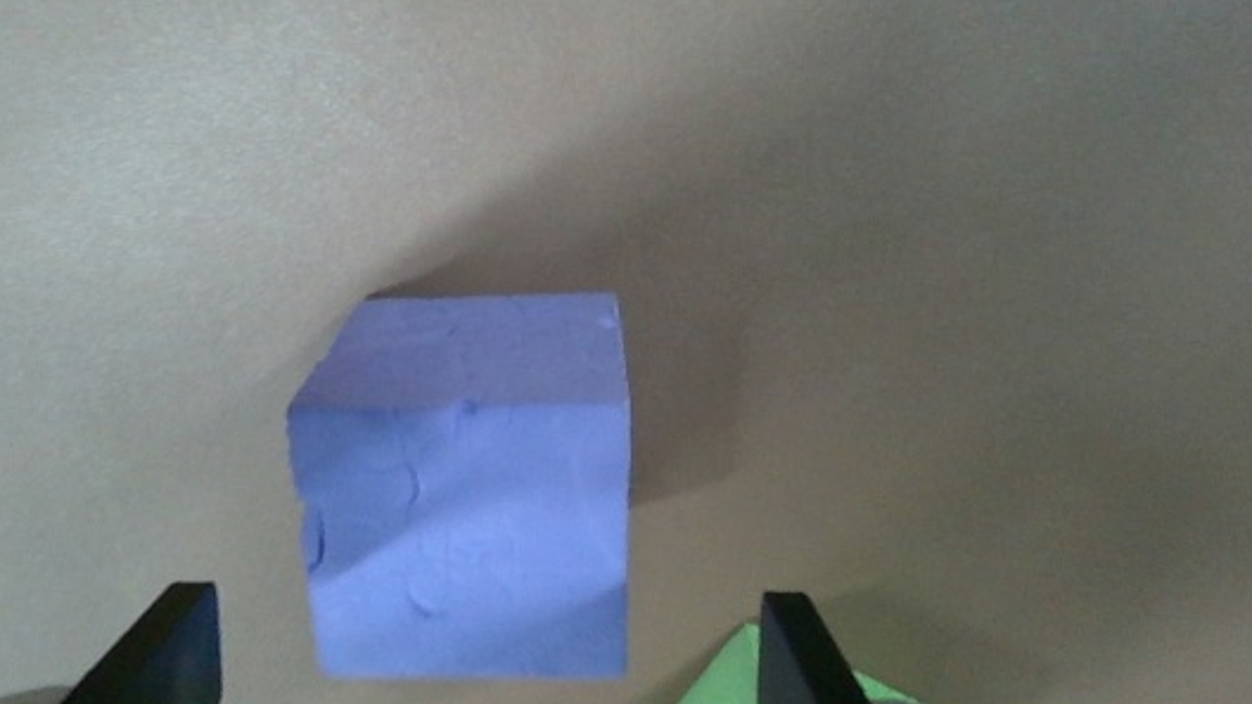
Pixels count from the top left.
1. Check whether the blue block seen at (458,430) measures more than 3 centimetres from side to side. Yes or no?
yes
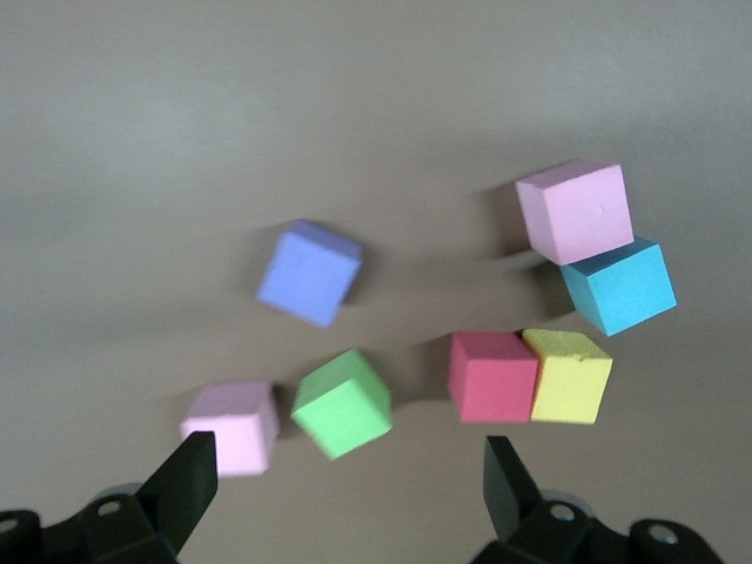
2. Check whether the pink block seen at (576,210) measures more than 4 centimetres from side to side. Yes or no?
yes
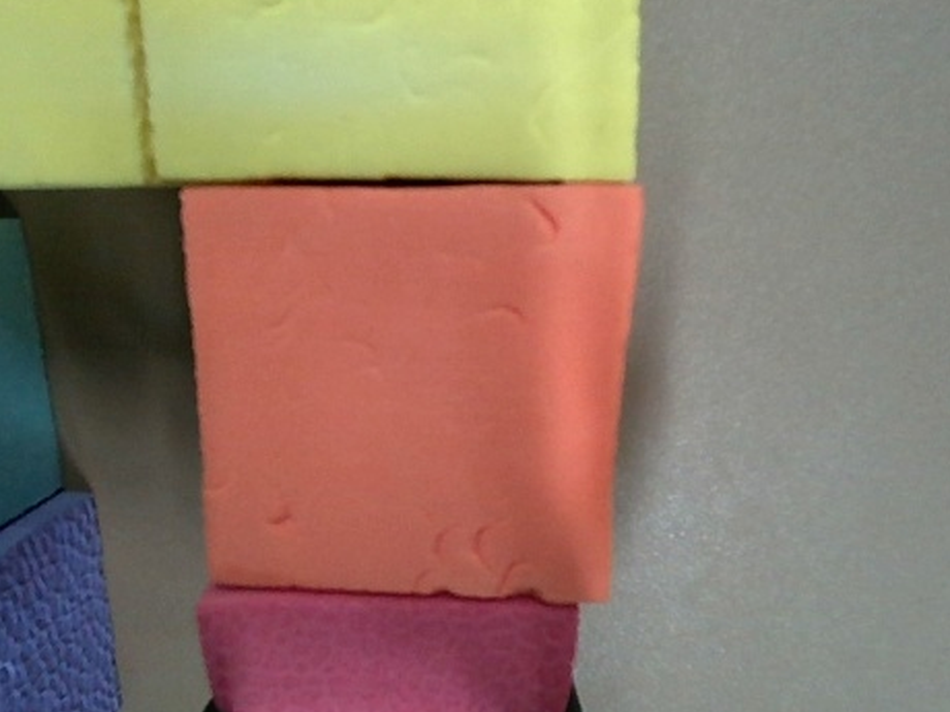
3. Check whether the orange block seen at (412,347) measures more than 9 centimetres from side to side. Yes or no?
no
